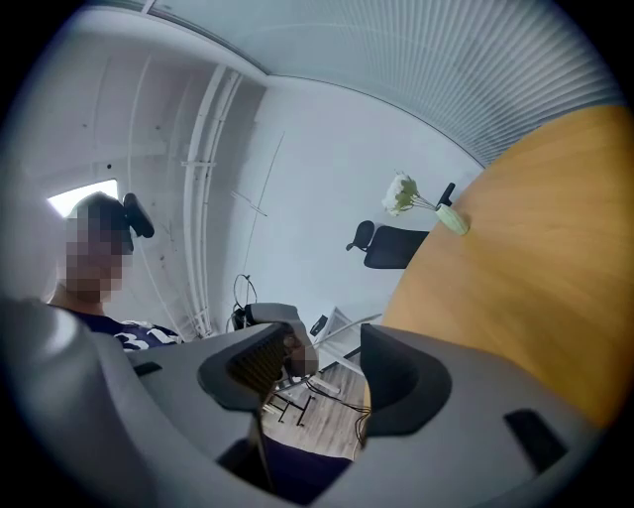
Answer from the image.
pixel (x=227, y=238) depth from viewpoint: 2.0 m.
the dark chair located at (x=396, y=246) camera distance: 1.0 m.
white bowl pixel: White bowl not found.
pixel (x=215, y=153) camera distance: 1.2 m.
